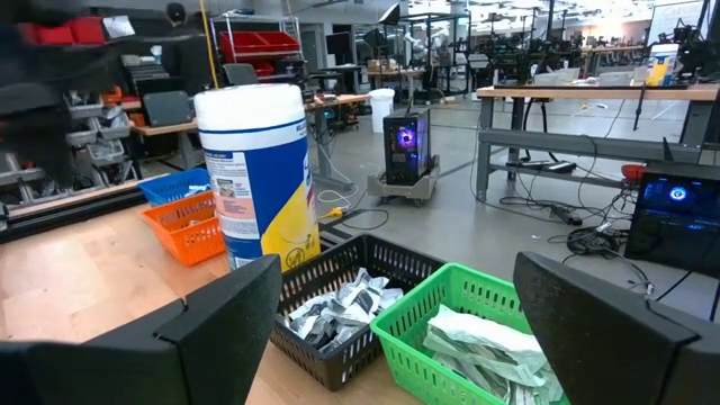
how far the green bin at (474,293) from gripper fingers
Give it in millimetres.
=> 231 mm.
What's the approach distance from the fingertips to the orange bin at (186,232) (millimetres)?
=> 300 mm.
Relative to the gripper, how far over to the left or right is the orange bin at (186,232) (millimetres)?
=> 223 mm to the left.
